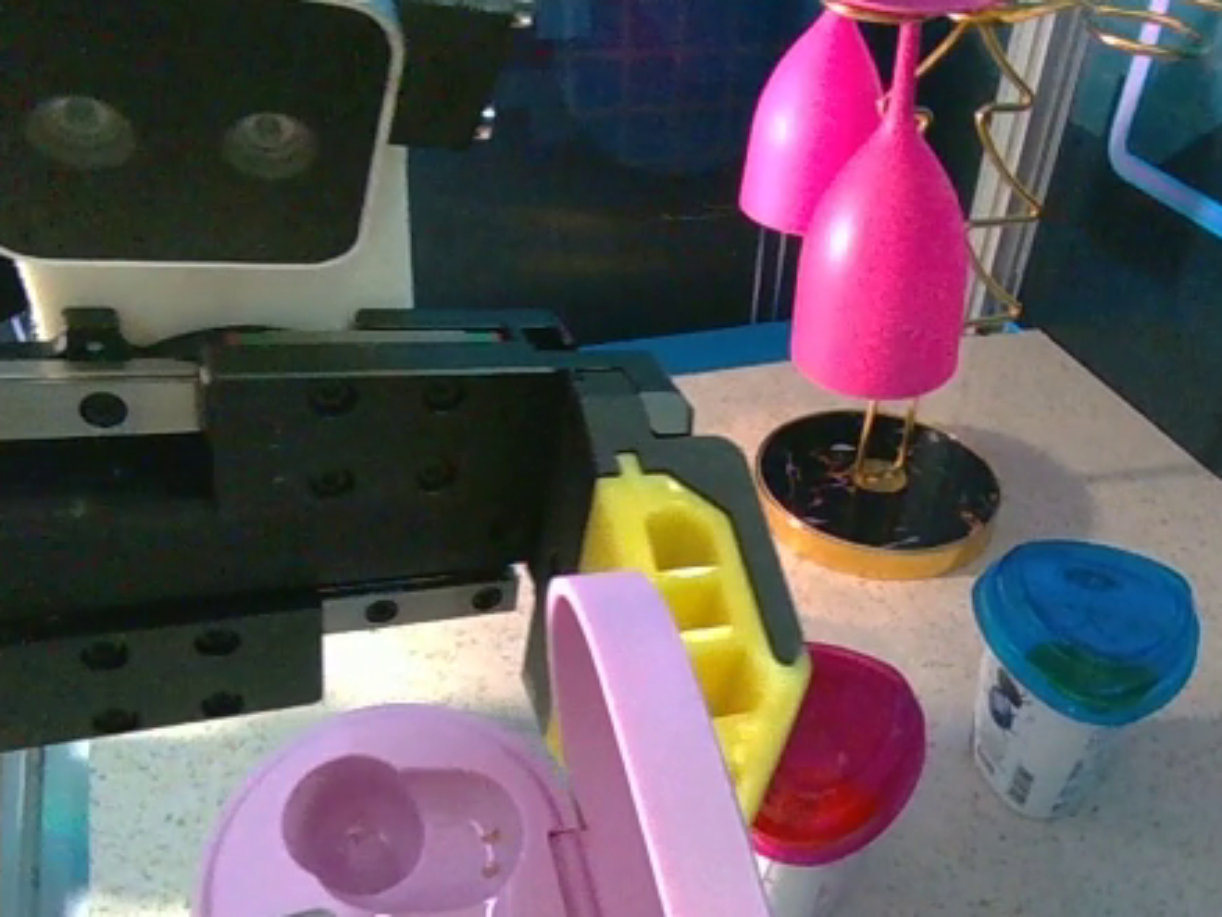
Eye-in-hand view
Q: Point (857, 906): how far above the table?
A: approx. 0 millimeters
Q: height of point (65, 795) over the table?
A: approx. 0 millimeters
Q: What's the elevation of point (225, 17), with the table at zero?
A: approx. 371 millimeters
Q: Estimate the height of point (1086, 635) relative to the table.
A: approx. 100 millimeters
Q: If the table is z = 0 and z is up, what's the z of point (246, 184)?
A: approx. 353 millimeters
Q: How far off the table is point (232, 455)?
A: approx. 309 millimeters
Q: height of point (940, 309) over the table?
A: approx. 185 millimeters
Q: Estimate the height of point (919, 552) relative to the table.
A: approx. 20 millimeters
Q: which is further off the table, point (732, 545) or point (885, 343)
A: point (732, 545)
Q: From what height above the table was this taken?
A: approx. 401 millimeters
